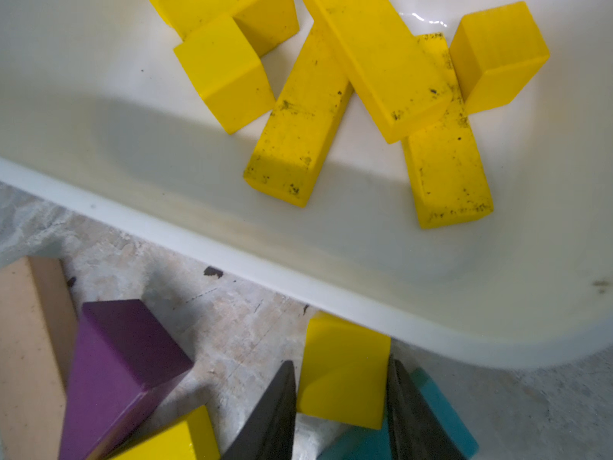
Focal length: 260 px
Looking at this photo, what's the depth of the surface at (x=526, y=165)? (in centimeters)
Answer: approximately 11.2 cm
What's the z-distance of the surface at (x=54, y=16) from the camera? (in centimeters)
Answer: approximately 13.1 cm
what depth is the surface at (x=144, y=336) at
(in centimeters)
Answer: approximately 11.7 cm
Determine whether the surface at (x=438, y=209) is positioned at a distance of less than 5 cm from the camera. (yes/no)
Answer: no
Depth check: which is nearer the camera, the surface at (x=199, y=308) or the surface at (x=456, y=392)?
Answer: the surface at (x=456, y=392)
